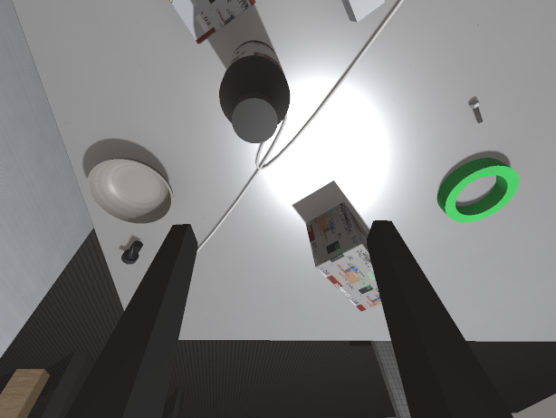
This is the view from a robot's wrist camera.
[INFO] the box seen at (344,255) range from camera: 37.3 cm
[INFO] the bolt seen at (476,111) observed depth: 34.9 cm
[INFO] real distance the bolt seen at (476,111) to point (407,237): 23.3 cm
